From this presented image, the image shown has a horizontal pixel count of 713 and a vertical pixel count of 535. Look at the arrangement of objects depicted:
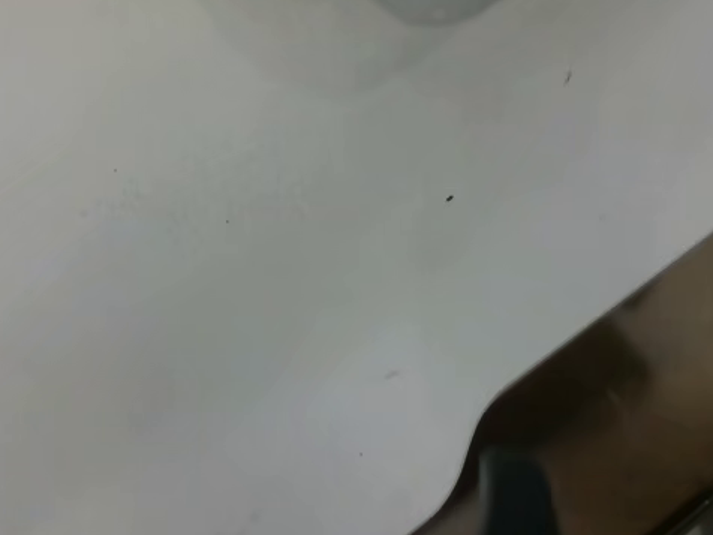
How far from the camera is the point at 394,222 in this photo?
444 mm

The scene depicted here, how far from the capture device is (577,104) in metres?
0.462

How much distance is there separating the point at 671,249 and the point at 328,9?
0.211 meters

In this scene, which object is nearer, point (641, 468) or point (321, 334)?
point (321, 334)

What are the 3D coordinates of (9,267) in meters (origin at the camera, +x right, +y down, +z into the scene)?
(-0.163, 0.000, 0.438)

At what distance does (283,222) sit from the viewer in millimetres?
444

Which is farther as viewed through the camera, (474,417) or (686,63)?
(686,63)

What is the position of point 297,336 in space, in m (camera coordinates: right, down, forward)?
(-0.028, 0.032, 0.426)

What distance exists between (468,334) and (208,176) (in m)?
0.148

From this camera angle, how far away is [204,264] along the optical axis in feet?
1.437

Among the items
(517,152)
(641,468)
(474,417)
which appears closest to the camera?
(474,417)

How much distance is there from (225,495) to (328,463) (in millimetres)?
47

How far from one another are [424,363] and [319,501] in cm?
7.8

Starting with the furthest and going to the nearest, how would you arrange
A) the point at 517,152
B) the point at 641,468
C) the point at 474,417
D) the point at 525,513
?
the point at 641,468 → the point at 517,152 → the point at 474,417 → the point at 525,513

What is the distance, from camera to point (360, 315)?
42.9 centimetres

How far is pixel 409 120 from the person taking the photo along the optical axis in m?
0.461

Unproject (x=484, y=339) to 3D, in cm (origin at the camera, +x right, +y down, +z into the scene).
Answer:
(6.0, 3.4, 42.4)

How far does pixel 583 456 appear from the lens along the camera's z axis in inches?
46.36

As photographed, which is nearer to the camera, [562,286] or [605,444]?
[562,286]

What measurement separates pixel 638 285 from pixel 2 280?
11.77 inches

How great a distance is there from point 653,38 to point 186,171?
0.245 metres

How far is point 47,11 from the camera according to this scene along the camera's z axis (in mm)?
482

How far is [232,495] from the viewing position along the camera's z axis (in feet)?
1.322
